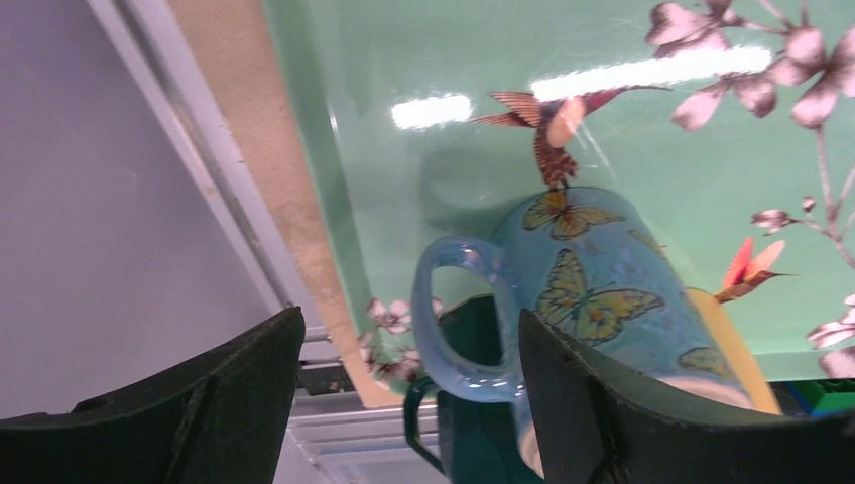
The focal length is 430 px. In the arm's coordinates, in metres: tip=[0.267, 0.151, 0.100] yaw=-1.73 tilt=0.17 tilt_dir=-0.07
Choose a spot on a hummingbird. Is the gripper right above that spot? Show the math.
Hummingbird: at (554, 116)
Spot straight below the gripper: (419, 185)
Gap right in the picture: about 0.060 m
Gap up in the picture: about 0.037 m
Picture right, in the arm's axes = (cos(yaw), sin(yaw)) = (cos(-1.73), sin(-1.73)) = (-0.159, -0.987)
Picture up, in the arm's axes = (-sin(yaw), cos(yaw)) = (0.987, -0.159)
Move = gap right * picture right + gap up * picture up = 0.060 * (-0.159, -0.987) + 0.037 * (0.987, -0.159) = (0.027, -0.065) m
Target = tip + move = (0.267, 0.151) + (0.027, -0.065) = (0.294, 0.086) m
Length of the move = sqrt(0.027^2 + (-0.065)^2) = 0.070 m
Lined up (within 0.02 m)? 0.070 >= 0.02, so no
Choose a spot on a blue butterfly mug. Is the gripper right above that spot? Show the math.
Blue butterfly mug: at (571, 262)
Spot straight below the gripper: (419, 185)
Gap right in the picture: about 0.065 m
Gap up in the picture: about -0.005 m
Picture right, in the arm's axes = (cos(yaw), sin(yaw)) = (cos(-1.73), sin(-1.73)) = (-0.159, -0.987)
Picture up, in the arm's axes = (-sin(yaw), cos(yaw)) = (0.987, -0.159)
Move = gap right * picture right + gap up * picture up = 0.065 * (-0.159, -0.987) + (-0.005) * (0.987, -0.159) = (-0.015, -0.063) m
Target = tip + move = (0.267, 0.151) + (-0.015, -0.063) = (0.252, 0.088) m
Length of the move = sqrt((-0.015)^2 + (-0.063)^2) = 0.065 m
Lined up (within 0.02 m)? 0.065 >= 0.02, so no
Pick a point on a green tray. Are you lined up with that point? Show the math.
Green tray: at (396, 65)
Spot straight below the gripper: (419, 185)
Gap right in the picture: about -0.009 m
Gap up in the picture: about 0.058 m
Picture right, in the arm's axes = (cos(yaw), sin(yaw)) = (cos(-1.73), sin(-1.73)) = (-0.159, -0.987)
Picture up, in the arm's axes = (-sin(yaw), cos(yaw)) = (0.987, -0.159)
Move = gap right * picture right + gap up * picture up = -0.009 * (-0.159, -0.987) + 0.058 * (0.987, -0.159) = (0.059, 0.000) m
Target = tip + move = (0.267, 0.151) + (0.059, 0.000) = (0.326, 0.151) m
Length of the move = sqrt(0.059^2 + 0.000^2) = 0.059 m
Lined up (within 0.02 m)? 0.059 >= 0.02, so no
